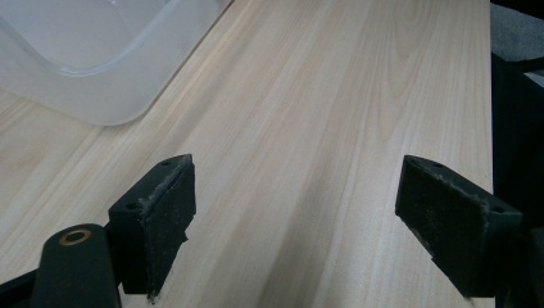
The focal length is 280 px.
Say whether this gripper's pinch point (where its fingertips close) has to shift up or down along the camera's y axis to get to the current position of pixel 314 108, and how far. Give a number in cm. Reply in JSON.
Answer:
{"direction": "up", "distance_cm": 3.7}

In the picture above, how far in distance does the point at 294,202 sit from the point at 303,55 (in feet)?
0.360

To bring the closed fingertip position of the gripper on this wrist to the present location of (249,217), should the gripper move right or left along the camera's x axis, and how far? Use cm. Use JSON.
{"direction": "left", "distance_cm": 2.1}

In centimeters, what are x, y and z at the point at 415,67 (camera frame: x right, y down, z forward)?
(10.6, -6.5, 20.6)

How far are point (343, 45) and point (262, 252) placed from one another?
16.0 centimetres

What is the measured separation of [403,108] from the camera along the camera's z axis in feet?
0.610

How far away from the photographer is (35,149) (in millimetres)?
145

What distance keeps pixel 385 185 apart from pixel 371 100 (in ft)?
0.199

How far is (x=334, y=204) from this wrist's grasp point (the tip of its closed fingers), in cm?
4.7

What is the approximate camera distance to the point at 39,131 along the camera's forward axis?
5.93 inches

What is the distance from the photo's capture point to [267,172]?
6.05 inches

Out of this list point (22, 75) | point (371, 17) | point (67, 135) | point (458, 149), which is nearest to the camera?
point (22, 75)

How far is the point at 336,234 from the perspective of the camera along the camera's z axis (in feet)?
0.463

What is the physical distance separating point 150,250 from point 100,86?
87 mm

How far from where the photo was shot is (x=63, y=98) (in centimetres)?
12.6

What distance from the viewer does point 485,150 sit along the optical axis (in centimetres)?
17.5

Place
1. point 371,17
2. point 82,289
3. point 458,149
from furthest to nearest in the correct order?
point 371,17, point 458,149, point 82,289

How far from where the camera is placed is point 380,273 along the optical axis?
0.440 feet

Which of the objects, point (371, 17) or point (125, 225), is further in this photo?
point (371, 17)

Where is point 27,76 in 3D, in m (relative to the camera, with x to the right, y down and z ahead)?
(-0.104, -0.033, 0.118)

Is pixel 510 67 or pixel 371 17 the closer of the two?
pixel 371 17

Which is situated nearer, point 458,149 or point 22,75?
point 22,75

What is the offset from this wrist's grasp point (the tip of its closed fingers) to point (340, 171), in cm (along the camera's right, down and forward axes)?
(2.9, 0.2, 4.5)

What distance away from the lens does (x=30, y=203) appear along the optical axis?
0.133 metres

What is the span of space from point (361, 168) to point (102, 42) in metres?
0.186

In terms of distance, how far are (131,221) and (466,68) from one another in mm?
248

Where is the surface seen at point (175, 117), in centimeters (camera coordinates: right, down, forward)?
(-5.7, -2.2, 16.4)
